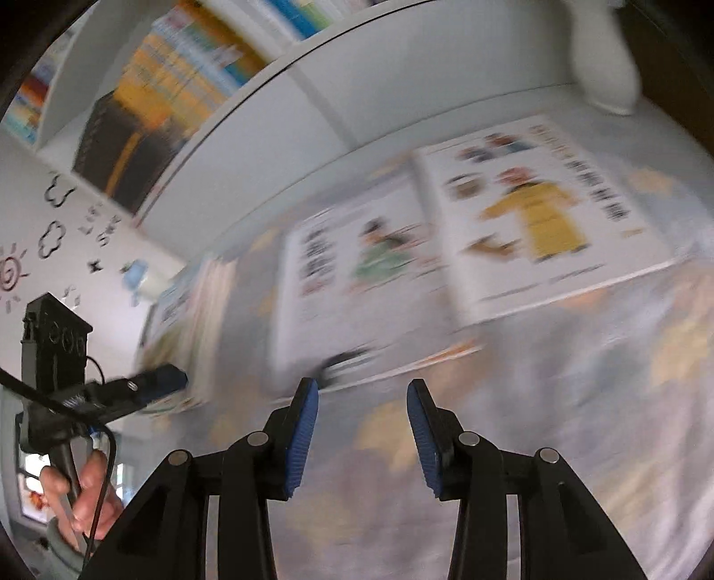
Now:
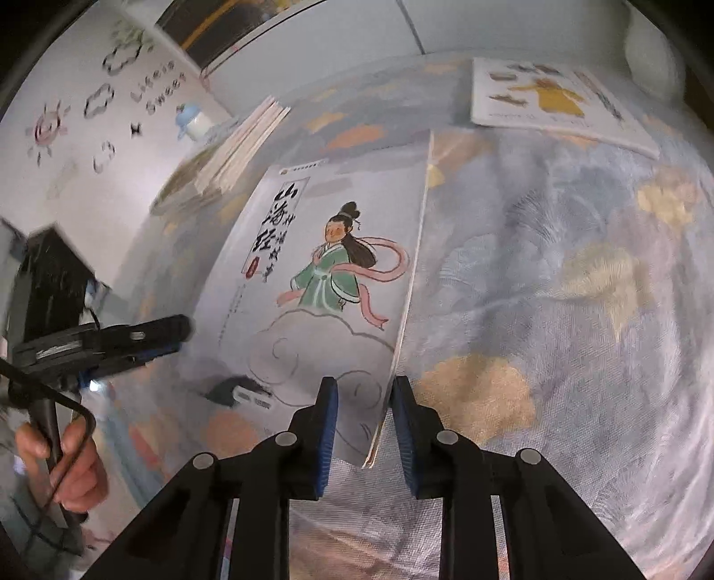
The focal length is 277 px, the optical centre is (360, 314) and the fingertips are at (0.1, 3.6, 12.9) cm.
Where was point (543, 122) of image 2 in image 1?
[545, 289]
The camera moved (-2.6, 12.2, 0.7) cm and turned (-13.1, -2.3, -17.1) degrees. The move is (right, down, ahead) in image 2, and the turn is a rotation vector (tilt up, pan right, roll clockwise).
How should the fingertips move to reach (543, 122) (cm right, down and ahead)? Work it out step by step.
Same point in image 1: (545, 289)
Lens distortion: too large to triangulate
Depth by eye ≈ 13.5 cm
Right of the camera ≈ 13.9 cm
Down from the camera ≈ -14.6 cm
From the fingertips = (right, down, depth) − fingertips = (13.9, -14.6, 13.5) − (0.1, 3.6, 12.9) = (13.8, -18.2, 0.6) cm
Would closing now pinch that exact spot? no
